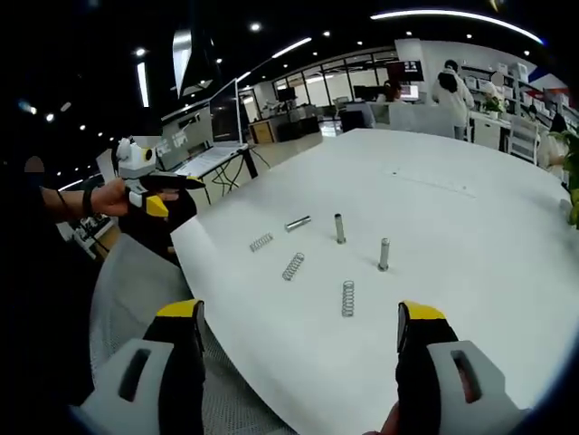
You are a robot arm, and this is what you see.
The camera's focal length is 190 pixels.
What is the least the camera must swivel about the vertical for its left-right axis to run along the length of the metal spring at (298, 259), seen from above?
around 59°
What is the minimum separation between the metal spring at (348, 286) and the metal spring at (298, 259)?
around 3 inches
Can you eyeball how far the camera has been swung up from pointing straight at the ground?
around 58°
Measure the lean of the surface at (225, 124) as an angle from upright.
around 12°
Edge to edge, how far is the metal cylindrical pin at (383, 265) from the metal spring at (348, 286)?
around 2 inches
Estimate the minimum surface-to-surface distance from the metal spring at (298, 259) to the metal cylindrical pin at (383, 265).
around 5 inches
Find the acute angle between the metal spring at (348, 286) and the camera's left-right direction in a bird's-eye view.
around 78°
